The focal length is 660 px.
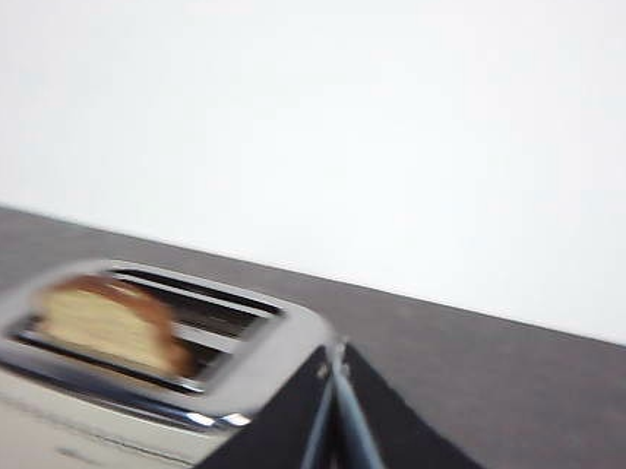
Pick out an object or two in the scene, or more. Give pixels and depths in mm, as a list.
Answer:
- toaster [104,319]: 432 mm

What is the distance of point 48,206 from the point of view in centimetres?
104.9

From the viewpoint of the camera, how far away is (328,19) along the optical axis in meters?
0.769

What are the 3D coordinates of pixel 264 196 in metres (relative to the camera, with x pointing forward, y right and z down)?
(0.897, -0.066, -0.052)

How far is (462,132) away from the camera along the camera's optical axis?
759 millimetres

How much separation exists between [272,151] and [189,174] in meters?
0.139

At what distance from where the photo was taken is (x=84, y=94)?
93.8 centimetres

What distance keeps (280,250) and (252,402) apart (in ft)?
1.730

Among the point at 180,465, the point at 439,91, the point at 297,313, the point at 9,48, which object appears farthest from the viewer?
the point at 9,48

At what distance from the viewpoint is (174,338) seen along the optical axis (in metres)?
0.436

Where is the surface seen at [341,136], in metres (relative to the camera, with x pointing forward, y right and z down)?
(0.820, 0.036, -0.122)

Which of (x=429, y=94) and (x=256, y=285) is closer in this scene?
(x=429, y=94)

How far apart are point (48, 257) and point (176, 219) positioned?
0.179 m

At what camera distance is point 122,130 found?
37.06 inches

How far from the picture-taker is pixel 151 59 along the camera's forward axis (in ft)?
2.880

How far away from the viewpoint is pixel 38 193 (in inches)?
41.19

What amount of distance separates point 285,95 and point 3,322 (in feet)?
1.517

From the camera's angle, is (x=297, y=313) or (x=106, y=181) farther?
(x=106, y=181)
